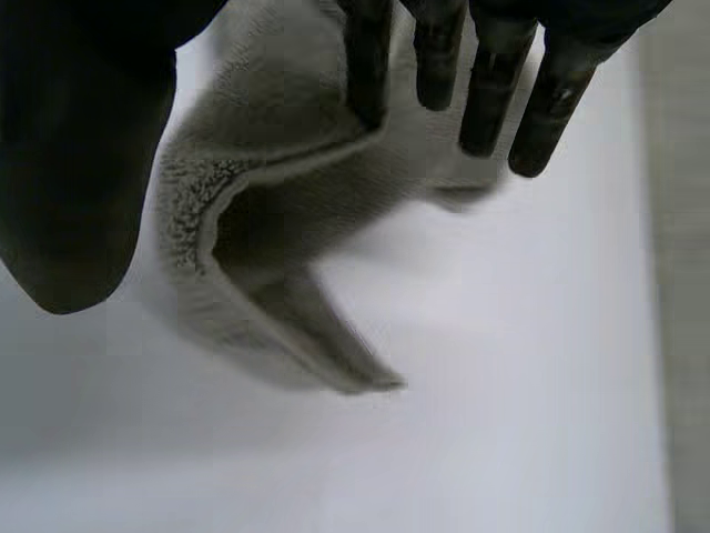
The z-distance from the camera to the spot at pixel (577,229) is 50.2 cm.
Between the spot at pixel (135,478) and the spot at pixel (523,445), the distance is 32.4 cm.
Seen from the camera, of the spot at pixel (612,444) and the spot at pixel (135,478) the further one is the spot at pixel (612,444).
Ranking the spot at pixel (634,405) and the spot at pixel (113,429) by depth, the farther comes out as the spot at pixel (634,405).
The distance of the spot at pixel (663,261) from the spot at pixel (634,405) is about 21.6 cm.
